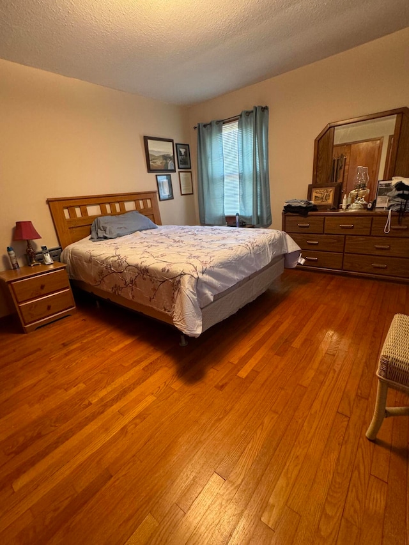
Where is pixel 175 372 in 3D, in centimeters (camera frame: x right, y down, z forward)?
(-20, 68, 163)

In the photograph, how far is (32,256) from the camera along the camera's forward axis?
2.47 meters

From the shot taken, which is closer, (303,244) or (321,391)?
(321,391)

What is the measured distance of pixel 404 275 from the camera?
8.37ft

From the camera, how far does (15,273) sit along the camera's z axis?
2.26m

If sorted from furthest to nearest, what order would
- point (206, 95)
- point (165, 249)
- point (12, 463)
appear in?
point (206, 95)
point (165, 249)
point (12, 463)

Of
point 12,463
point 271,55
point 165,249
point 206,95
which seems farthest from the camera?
point 206,95

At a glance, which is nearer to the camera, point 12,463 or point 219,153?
point 12,463

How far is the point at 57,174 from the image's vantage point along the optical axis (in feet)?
8.90

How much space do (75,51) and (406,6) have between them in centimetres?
285

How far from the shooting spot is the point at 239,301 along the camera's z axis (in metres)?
2.06

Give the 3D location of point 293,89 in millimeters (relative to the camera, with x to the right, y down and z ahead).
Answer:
(1114, -2308, 3037)

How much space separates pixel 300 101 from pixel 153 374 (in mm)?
3528

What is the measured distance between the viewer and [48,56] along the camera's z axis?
2.25m

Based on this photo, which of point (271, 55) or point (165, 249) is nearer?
point (165, 249)

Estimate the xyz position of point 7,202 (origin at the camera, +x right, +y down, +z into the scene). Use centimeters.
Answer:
(-195, -69, 240)

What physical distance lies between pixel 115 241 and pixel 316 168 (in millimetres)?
2665

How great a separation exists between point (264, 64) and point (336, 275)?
260 cm

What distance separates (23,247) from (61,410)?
1.88 meters

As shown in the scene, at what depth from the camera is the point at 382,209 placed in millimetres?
2650

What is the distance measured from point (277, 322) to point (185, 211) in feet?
9.42

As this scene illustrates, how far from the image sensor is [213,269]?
169 cm

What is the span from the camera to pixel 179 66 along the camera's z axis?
103 inches
